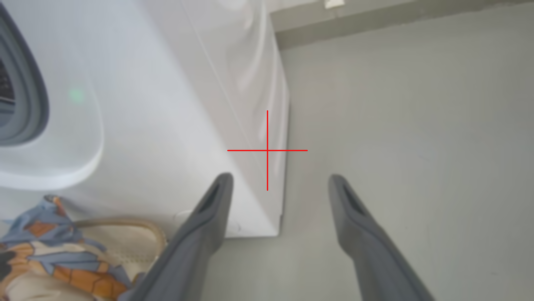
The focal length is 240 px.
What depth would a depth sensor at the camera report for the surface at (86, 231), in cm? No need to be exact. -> 42 cm.
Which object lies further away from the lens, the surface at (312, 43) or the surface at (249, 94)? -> The surface at (312, 43).
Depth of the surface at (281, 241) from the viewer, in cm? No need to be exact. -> 43 cm.
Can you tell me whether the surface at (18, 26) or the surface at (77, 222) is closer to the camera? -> The surface at (18, 26).
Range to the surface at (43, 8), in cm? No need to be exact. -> 17 cm.
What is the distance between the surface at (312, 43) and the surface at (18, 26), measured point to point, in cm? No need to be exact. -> 85 cm.
